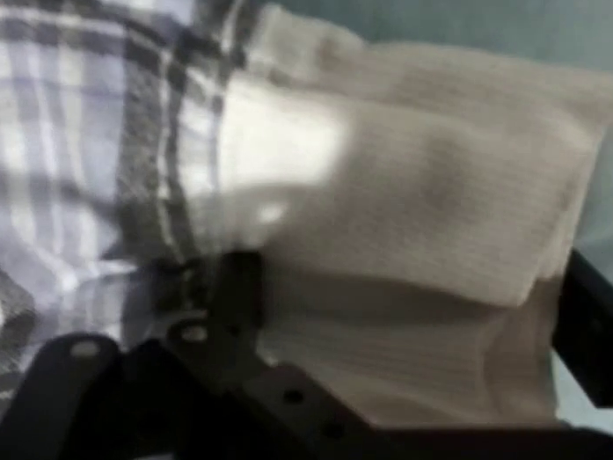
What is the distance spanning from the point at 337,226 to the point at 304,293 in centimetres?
1.9

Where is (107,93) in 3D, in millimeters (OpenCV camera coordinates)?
(-38, -26, 121)

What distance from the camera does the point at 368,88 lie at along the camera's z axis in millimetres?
134

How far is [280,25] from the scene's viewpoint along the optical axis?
125 mm

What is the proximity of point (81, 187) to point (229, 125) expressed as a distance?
0.033 metres

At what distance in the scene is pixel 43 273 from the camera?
0.139 meters

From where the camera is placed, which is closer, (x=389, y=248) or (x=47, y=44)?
(x=47, y=44)

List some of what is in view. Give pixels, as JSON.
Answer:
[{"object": "pale ribbed band", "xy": [419, 174]}]

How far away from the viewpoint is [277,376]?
0.098 meters

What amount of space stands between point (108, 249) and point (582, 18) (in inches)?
4.40

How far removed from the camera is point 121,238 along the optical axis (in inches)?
5.39

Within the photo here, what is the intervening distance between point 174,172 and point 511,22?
0.076 metres

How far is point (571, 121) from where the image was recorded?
0.133 metres

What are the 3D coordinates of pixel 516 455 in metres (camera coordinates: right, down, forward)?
(0.029, 0.032, 0.092)

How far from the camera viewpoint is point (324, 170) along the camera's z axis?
136 mm

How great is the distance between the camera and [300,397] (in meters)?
0.093

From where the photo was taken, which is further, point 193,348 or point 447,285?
point 447,285
